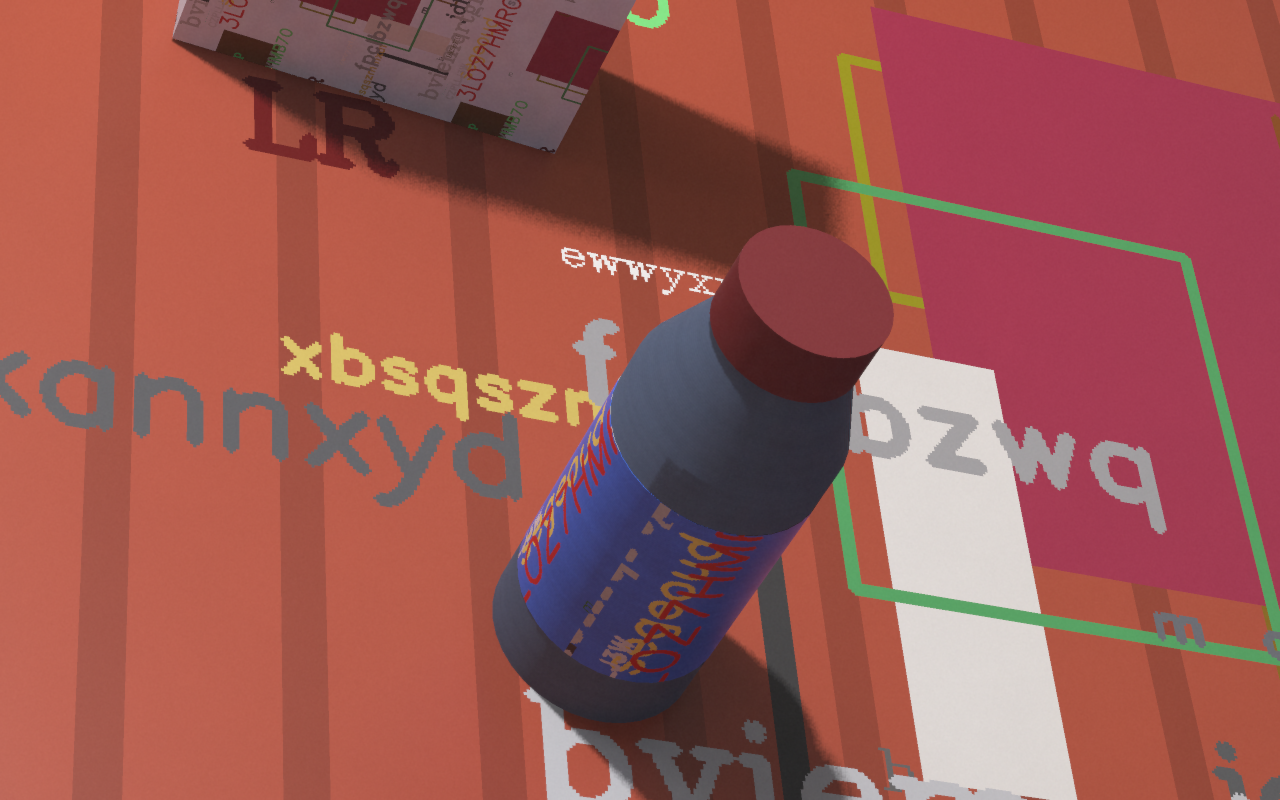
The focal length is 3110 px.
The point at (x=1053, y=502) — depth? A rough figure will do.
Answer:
About 698 mm.
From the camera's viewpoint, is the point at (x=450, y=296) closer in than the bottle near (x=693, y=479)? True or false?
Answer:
False.
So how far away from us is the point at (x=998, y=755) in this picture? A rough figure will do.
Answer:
About 645 mm.
